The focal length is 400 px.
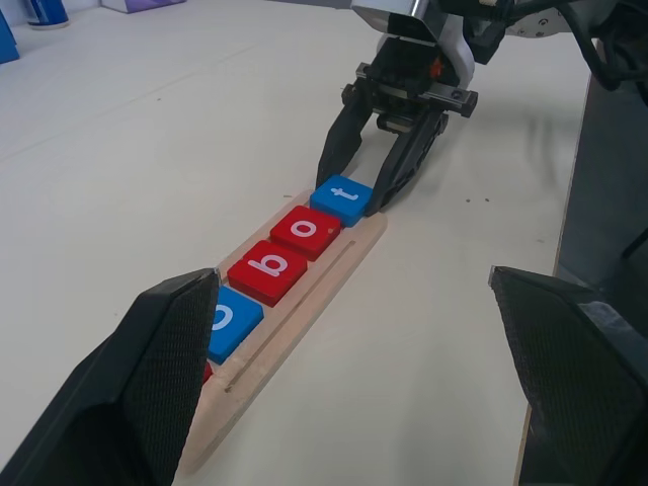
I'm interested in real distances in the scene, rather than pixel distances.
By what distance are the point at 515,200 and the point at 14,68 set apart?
1.929 ft

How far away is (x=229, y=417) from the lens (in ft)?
0.495

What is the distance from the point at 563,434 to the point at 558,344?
1.6 cm

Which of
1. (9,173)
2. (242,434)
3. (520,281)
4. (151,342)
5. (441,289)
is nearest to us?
(151,342)

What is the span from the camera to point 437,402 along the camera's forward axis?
16.3 centimetres

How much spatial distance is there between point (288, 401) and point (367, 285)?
0.245ft

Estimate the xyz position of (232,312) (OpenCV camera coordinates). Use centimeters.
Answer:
(-4.2, 3.0, 17.6)

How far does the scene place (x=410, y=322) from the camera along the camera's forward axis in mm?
195

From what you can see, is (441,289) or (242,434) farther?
(441,289)

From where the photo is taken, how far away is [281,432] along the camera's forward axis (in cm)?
15.4

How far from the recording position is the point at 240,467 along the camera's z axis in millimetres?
144

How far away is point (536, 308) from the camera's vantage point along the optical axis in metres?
0.084

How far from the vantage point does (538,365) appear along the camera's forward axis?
0.271 feet

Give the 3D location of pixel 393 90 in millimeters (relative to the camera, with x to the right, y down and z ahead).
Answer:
(40, -96, 250)

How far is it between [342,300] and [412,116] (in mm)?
135

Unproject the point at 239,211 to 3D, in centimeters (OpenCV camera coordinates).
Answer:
(-5.7, -2.1, 25.8)

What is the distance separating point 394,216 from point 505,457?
5.73 inches

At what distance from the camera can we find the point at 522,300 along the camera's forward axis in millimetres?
89

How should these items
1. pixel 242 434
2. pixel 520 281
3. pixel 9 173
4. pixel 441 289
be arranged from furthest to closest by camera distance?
pixel 9 173, pixel 441 289, pixel 242 434, pixel 520 281

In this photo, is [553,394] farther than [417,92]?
No

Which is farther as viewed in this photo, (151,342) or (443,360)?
(443,360)

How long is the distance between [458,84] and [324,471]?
222mm

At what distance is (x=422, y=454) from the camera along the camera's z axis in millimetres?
148
